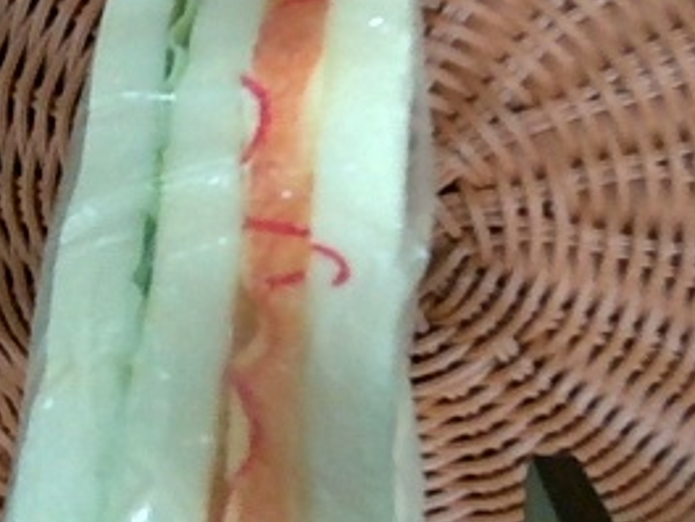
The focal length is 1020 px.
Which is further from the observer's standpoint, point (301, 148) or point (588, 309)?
point (588, 309)

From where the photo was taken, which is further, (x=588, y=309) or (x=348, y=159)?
(x=588, y=309)

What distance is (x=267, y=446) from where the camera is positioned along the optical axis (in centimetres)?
13.3

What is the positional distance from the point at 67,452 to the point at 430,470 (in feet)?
0.38

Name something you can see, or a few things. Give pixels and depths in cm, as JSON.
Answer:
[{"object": "sandwich", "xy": [238, 370], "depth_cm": 13.6}]

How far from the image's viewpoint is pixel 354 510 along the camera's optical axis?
13.2cm

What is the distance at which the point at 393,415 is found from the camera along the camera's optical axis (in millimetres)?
138

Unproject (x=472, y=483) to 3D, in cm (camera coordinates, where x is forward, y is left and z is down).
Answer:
(23.4, -2.7, 4.9)

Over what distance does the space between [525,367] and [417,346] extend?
0.02m

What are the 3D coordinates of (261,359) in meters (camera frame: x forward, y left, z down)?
(0.137, 0.011, 0.013)

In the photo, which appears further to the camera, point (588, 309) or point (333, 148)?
point (588, 309)

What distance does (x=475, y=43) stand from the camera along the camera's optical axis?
0.20 m

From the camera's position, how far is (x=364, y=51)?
152mm

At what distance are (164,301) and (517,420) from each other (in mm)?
112

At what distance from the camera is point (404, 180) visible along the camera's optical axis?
149mm

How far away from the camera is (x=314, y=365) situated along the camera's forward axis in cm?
13.7

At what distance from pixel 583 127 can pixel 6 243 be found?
0.420 feet

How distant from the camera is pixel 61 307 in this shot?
0.476ft
